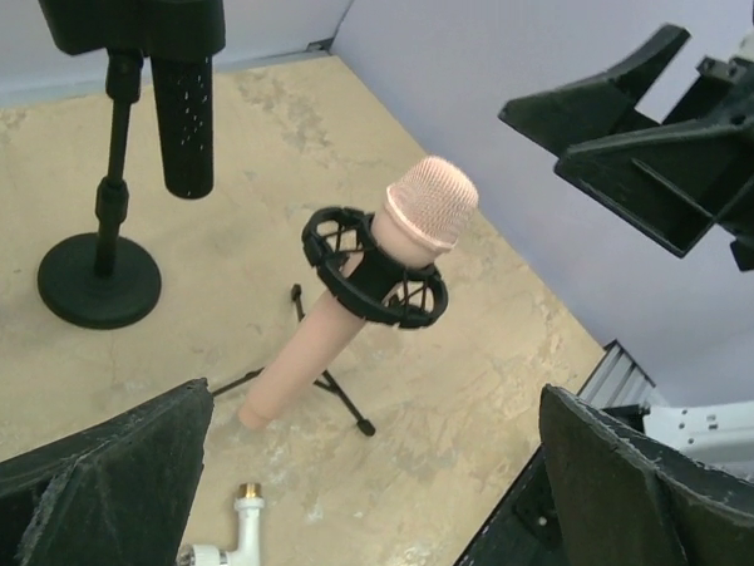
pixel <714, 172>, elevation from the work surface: 44.5 cm
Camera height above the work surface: 52.8 cm
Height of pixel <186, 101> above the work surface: 26.3 cm
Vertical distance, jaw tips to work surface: 40.5 cm
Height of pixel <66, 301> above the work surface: 1.6 cm
